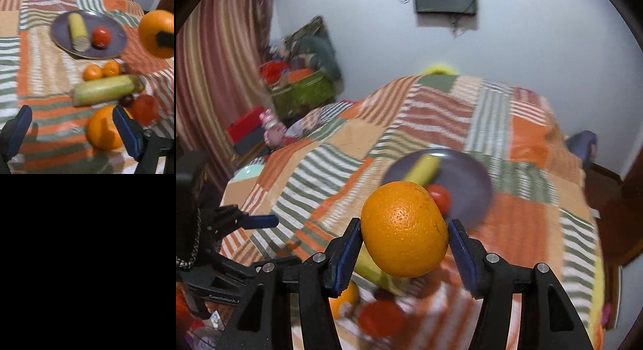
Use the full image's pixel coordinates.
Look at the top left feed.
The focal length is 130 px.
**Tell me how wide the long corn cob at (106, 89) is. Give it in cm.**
My estimate is 3.9 cm.

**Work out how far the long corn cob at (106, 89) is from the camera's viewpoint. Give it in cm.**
Roughly 18.5 cm.

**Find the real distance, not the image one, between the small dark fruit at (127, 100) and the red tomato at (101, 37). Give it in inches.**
My estimate is 5.6 in.

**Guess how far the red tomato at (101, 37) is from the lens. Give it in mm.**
Roughly 261 mm.

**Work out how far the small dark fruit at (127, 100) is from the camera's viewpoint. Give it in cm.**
Approximately 19.6 cm.

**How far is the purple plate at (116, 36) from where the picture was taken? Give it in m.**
The purple plate at (116, 36) sits about 0.308 m away.

